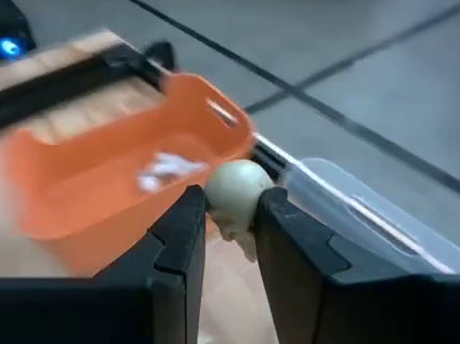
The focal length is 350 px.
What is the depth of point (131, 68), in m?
0.526
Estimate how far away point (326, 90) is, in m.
1.975
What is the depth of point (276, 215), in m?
0.084
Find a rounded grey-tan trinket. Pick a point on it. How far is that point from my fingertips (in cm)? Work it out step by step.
Where the fingertips would meet: at (236, 207), depth: about 10.9 cm
Rounded grey-tan trinket: at (238, 194), depth: about 10.4 cm
Forward = object depth - fingertip depth = 10.4 - 10.9 = -0.5 cm
Right of the fingertips: about 0.0 cm
Down from the fingertips: about -0.5 cm
Total distance = sqrt(forward^2 + right^2 + down^2) = sqrt((-0.5)^2 + 0.0^2 + (-0.5)^2) = 0.7 cm
